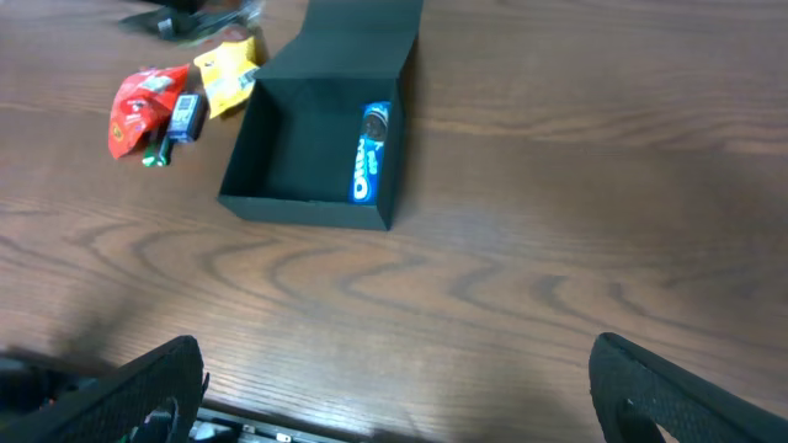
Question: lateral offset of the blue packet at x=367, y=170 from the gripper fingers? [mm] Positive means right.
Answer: -31

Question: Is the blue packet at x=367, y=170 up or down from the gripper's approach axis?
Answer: down

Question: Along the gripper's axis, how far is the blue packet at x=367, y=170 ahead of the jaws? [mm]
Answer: 403

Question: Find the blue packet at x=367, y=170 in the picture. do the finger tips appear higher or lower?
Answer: lower

